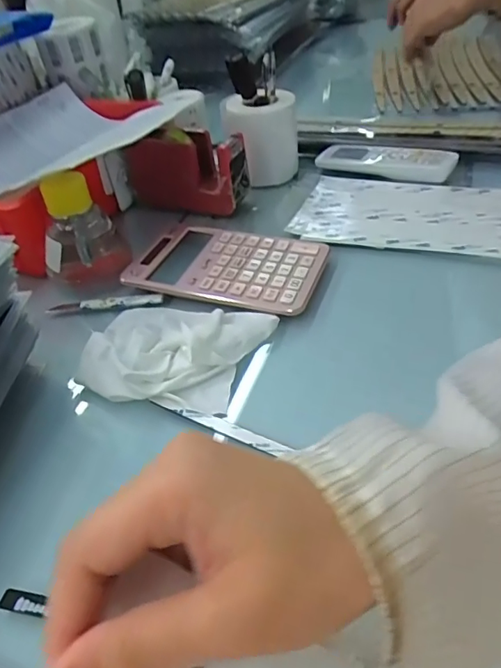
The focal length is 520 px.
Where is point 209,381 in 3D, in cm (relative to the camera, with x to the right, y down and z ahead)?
(-3.0, 3.6, 38.9)

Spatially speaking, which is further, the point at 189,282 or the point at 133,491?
the point at 189,282

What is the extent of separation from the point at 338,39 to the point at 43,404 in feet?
4.755

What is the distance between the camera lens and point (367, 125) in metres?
0.722

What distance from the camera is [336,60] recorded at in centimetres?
160.0

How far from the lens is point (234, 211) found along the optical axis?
22.75 inches

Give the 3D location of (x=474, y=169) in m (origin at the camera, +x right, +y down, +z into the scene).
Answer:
(0.253, -0.186, 0.589)

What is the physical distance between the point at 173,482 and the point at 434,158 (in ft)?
1.767

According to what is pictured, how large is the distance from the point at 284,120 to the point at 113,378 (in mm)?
390

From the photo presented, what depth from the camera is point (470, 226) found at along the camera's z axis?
509mm

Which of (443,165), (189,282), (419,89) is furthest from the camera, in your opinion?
(419,89)

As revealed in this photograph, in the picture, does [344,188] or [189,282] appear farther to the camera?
[344,188]

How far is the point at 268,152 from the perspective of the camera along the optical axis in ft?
2.116

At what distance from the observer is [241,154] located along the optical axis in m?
0.579

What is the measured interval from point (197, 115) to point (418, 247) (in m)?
0.375

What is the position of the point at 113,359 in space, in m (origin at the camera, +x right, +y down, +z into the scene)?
(-0.103, 0.019, 0.390)

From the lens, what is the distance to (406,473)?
0.545 ft

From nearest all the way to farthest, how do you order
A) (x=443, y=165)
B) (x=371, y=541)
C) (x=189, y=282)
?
(x=371, y=541), (x=189, y=282), (x=443, y=165)

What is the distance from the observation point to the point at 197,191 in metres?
0.586

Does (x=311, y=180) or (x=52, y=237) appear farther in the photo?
(x=311, y=180)

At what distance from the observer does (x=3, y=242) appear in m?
0.361

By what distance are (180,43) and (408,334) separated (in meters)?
0.756

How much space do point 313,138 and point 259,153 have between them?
0.115 metres
